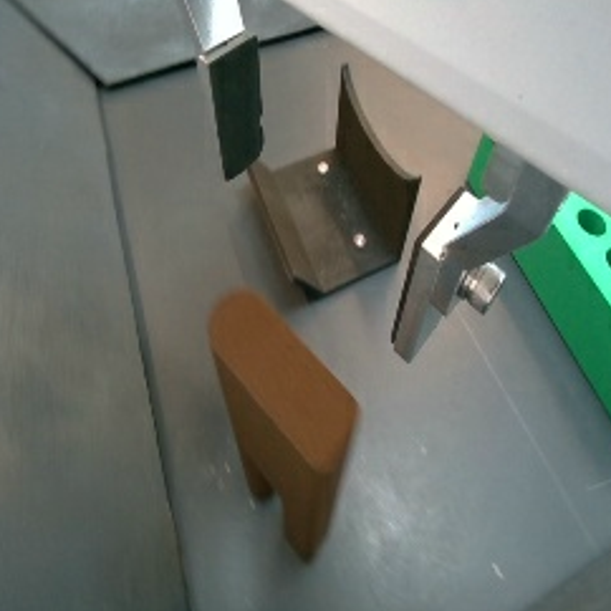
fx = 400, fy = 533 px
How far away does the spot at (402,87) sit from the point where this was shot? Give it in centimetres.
46.3 cm.

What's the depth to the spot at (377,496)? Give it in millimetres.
268 mm.

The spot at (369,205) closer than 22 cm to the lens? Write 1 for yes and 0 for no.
0

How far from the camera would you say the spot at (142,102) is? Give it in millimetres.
443 mm.

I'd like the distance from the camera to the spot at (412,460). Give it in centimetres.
27.8 cm.

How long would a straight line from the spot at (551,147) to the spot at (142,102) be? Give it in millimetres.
468 mm.

